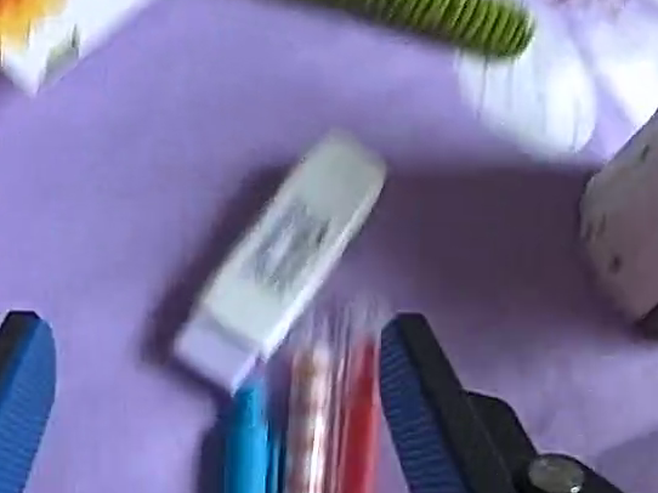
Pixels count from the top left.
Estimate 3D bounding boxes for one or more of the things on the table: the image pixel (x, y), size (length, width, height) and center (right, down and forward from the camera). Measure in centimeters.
1. white eraser: [277, 268]; [7.5, 2.3, 1.7]; [-1.2, 0.4, 19.9] cm

